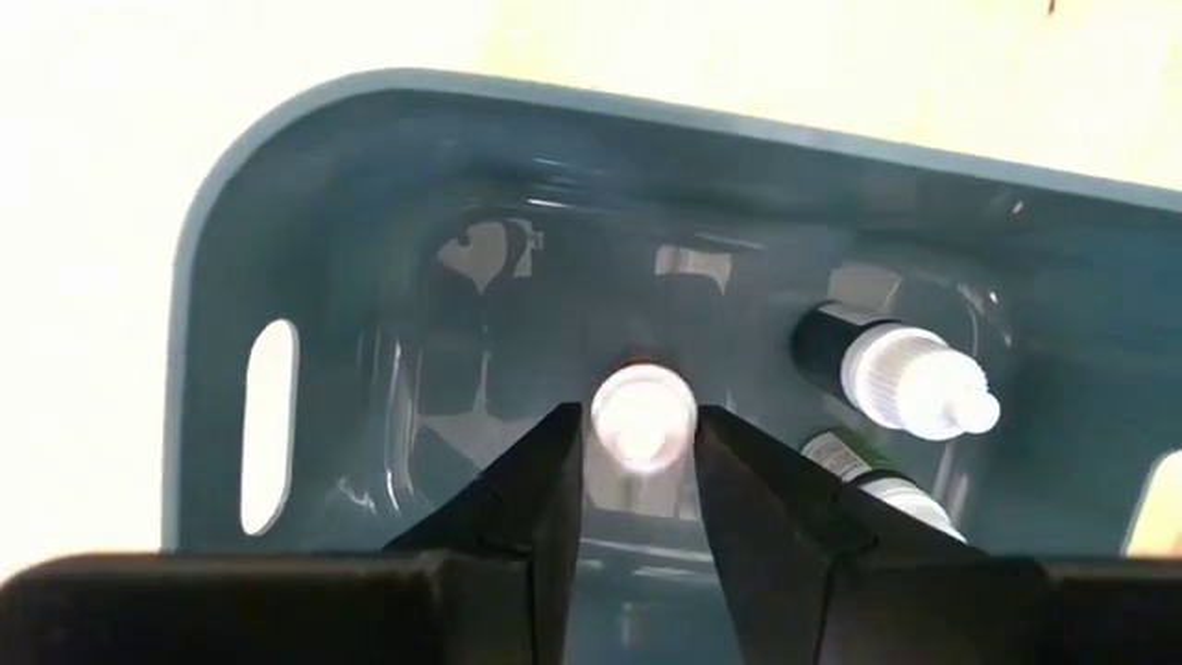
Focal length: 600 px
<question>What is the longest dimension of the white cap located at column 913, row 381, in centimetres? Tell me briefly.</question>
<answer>At its longest, the white cap located at column 913, row 381 measures roughly 2.4 cm.</answer>
